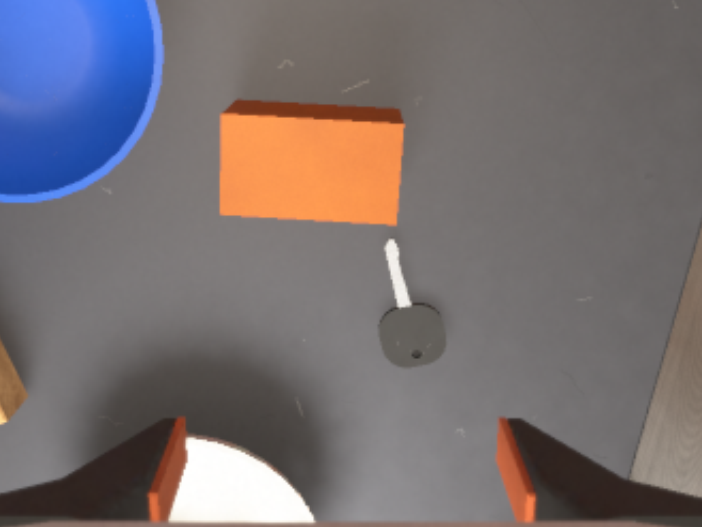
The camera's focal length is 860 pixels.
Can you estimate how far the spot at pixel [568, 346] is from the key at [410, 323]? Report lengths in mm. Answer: 68
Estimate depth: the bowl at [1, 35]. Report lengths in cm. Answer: 32.3
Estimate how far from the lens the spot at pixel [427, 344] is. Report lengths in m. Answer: 0.362
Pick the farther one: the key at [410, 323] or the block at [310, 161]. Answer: key
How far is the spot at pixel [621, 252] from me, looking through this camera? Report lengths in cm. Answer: 35.2
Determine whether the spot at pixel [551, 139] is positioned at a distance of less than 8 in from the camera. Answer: nope
